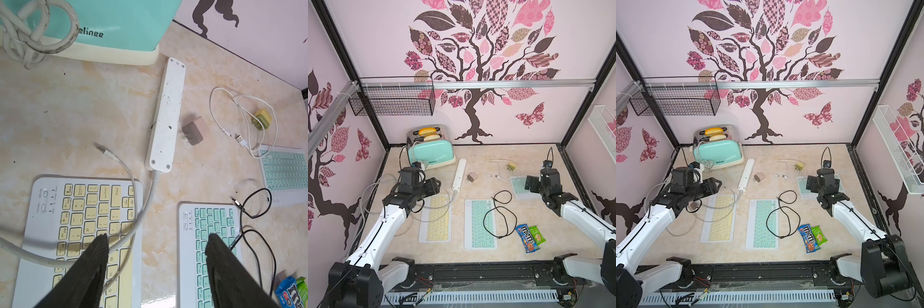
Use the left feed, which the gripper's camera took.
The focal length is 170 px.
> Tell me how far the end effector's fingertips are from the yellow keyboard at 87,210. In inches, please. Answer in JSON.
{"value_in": 6.8}
